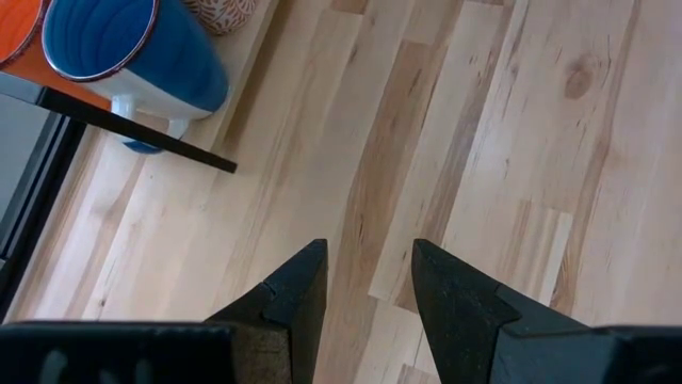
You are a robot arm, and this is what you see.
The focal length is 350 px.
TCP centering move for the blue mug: 13.5cm left, 5.4cm up
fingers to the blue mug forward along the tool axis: 12.5cm
